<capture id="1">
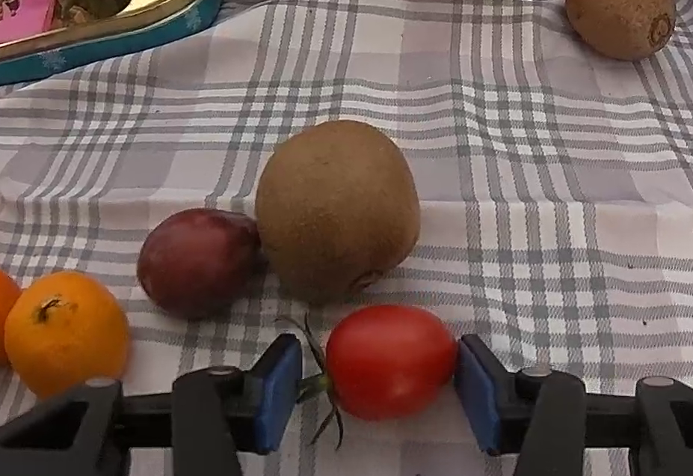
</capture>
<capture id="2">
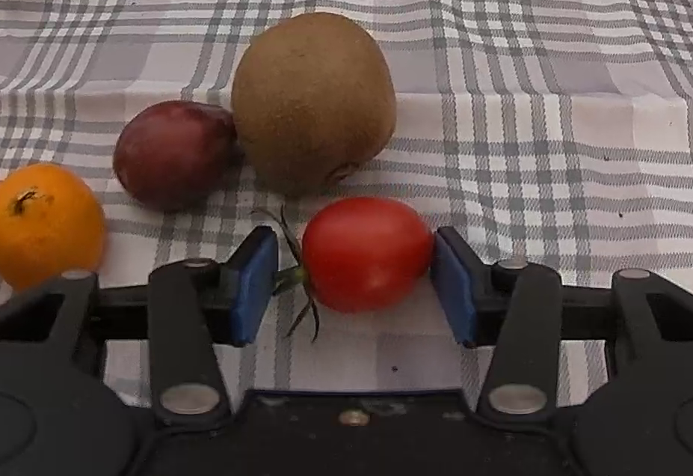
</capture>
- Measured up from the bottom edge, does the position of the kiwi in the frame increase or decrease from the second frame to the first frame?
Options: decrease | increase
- decrease
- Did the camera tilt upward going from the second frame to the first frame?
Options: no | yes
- yes
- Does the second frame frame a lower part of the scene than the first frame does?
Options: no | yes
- yes
